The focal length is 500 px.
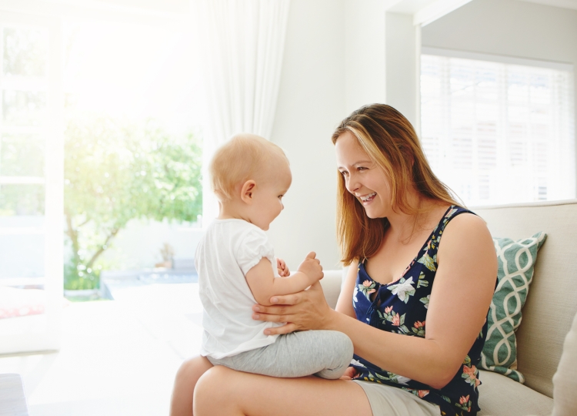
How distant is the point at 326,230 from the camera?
3.92m

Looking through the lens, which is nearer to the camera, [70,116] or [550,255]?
[550,255]

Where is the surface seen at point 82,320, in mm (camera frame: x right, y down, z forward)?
(-2135, 1161, 5148)

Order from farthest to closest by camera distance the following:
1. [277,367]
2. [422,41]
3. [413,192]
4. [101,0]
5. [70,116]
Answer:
1. [70,116]
2. [422,41]
3. [101,0]
4. [413,192]
5. [277,367]

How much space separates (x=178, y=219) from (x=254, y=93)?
6046 mm

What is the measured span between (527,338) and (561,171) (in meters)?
3.82

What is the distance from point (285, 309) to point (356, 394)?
0.85 feet

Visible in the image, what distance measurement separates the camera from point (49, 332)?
3.46 m

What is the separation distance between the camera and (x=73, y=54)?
808 centimetres

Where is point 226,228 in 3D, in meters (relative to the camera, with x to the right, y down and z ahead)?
(-0.16, 0.05, 1.27)

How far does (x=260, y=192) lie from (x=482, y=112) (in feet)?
12.5

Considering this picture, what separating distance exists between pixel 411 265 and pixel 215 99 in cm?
253

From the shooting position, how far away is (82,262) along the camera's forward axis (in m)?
8.57

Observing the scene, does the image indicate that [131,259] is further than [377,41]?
Yes

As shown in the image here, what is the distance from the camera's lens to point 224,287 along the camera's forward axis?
1.23m

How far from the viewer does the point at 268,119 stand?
12.1ft

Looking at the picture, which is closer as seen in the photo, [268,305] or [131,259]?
[268,305]

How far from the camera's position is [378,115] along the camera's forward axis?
4.73ft

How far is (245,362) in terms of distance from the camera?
1166 mm

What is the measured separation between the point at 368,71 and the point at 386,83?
1.01ft

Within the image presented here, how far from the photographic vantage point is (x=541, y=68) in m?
4.76

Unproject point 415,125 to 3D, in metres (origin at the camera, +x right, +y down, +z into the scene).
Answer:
(0.88, -0.57, 3.46)

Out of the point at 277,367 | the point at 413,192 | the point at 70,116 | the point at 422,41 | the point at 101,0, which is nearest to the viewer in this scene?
the point at 277,367
